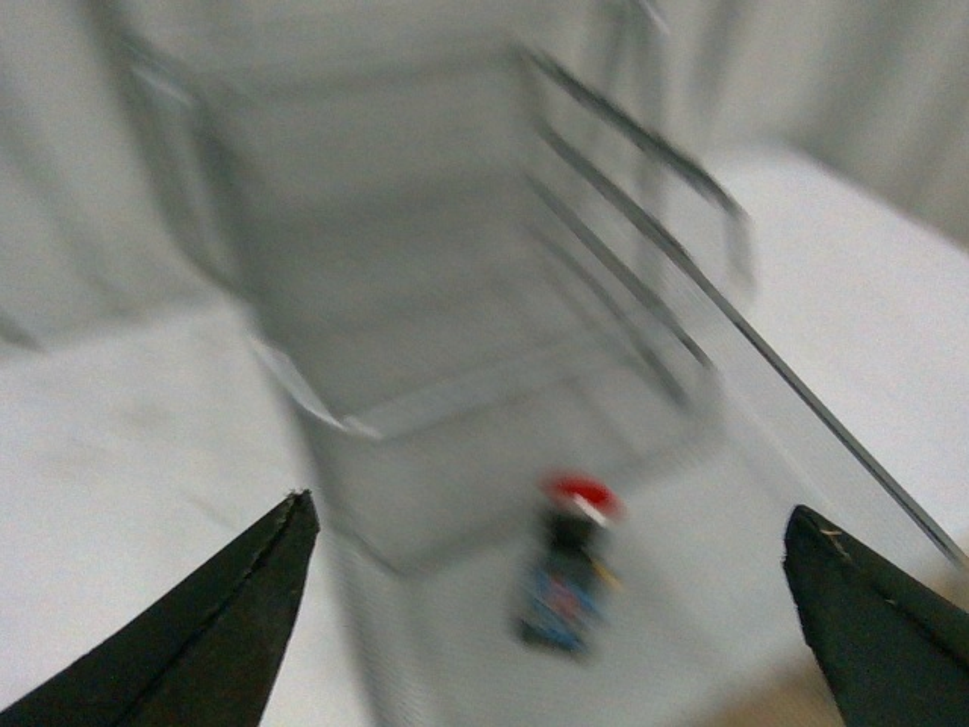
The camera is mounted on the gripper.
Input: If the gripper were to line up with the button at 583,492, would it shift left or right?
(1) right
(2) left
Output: 1
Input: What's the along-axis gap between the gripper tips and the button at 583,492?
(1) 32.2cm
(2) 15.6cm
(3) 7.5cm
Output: 2
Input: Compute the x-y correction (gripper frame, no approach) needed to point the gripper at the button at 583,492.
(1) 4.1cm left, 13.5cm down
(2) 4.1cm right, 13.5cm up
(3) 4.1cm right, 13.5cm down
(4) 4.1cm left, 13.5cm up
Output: 3
